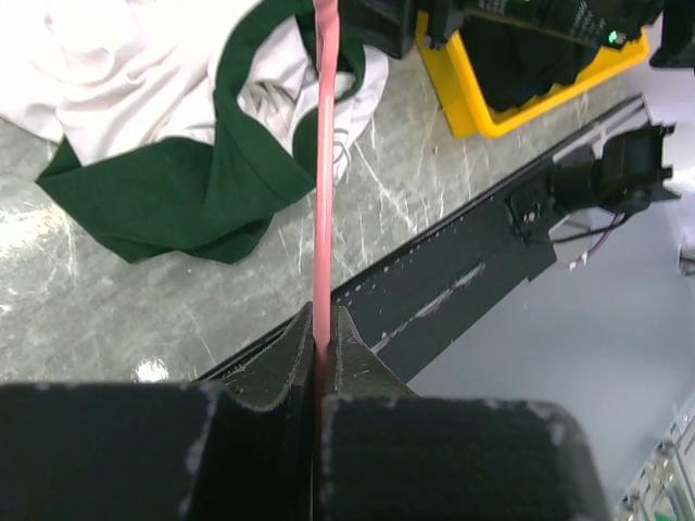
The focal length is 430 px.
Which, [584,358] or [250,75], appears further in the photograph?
[584,358]

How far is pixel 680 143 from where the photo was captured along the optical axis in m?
0.418

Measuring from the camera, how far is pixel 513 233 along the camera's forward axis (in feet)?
1.744

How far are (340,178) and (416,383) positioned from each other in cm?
22.9

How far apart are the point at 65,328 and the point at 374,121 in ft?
1.100

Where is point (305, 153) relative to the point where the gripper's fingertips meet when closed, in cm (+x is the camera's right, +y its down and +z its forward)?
(-2.5, -10.3, 18.0)

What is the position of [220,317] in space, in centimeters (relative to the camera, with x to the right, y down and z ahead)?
(-10.7, 4.6, 36.2)

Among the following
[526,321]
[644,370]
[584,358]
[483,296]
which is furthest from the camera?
[644,370]

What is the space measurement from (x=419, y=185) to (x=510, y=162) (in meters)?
0.154

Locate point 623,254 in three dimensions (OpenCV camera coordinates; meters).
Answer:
(0.432, -0.014, 0.654)

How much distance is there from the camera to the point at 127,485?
0.096 ft

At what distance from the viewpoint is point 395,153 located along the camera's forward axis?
1.494ft

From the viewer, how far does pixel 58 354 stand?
0.306 metres

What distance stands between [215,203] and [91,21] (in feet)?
0.417

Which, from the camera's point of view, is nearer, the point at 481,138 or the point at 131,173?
the point at 131,173

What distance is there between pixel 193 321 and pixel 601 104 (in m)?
0.663

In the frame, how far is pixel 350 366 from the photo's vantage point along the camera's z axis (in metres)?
0.090

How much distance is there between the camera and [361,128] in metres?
0.407

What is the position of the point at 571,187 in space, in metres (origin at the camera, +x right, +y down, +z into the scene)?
(0.282, -0.095, 0.527)

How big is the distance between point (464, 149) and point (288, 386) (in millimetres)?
479

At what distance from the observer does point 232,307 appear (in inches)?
14.48

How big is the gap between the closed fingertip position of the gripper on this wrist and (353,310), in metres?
0.273

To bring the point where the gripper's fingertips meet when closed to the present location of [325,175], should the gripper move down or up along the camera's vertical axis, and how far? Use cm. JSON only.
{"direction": "up", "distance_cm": 4.1}

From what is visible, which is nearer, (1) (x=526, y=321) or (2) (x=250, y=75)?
(2) (x=250, y=75)

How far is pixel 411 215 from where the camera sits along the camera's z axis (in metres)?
0.462

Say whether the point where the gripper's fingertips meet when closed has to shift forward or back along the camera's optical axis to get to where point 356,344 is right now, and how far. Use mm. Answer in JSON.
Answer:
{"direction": "back", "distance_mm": 46}

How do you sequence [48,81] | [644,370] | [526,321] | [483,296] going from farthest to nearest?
[644,370]
[526,321]
[483,296]
[48,81]
